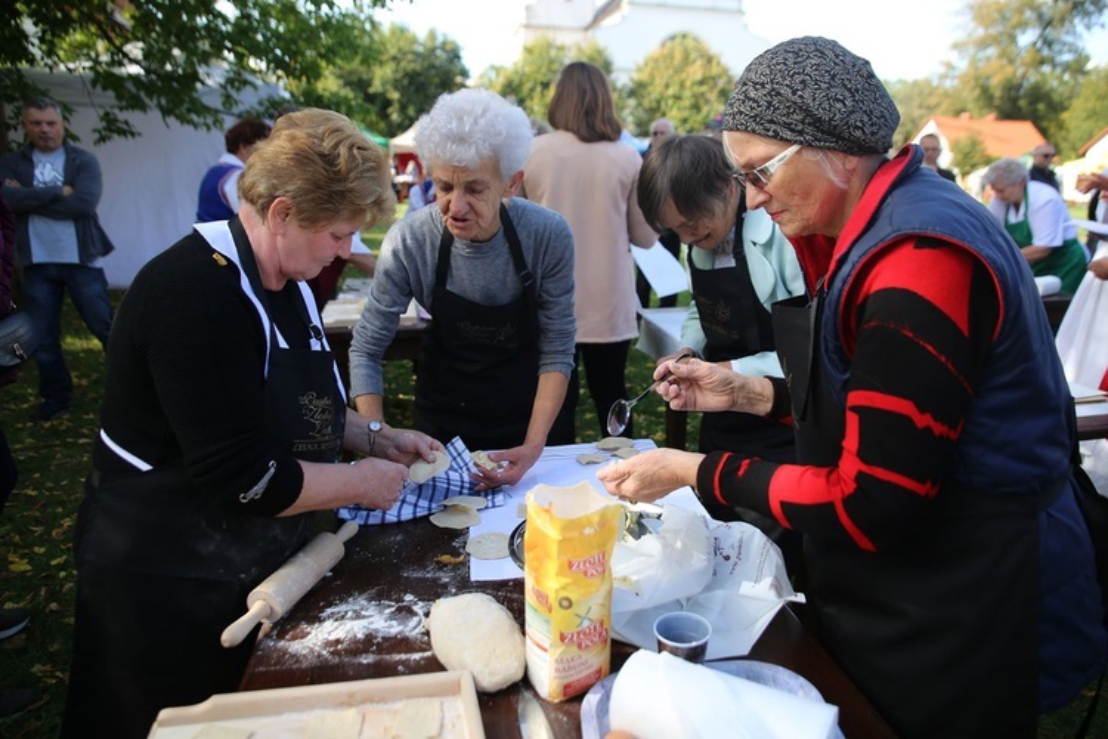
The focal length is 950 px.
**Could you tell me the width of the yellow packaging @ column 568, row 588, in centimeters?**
Best guess: 8.3 cm.

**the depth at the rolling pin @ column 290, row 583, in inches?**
44.5 in or so.

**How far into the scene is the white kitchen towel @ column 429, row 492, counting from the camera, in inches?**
Looks like 55.5 in.

